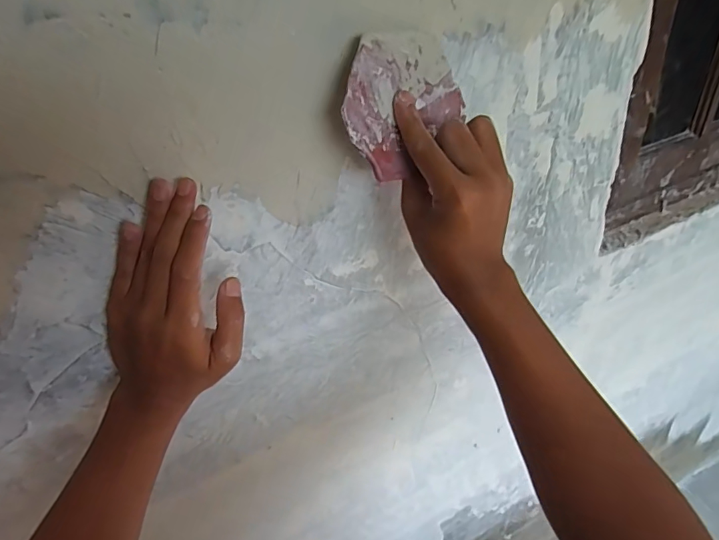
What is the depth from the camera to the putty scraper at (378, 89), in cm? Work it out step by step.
Edge pixels: (401, 32), (401, 180)
Actual size across the line of sight ≈ 10.3 cm
Size in pixels = 180 - 32 = 148 px
Focal length ≈ 470 px
Distance from the camera = focal length × actual size / size in pixels = 470 × 10.3 / 148 = 32.7 cm
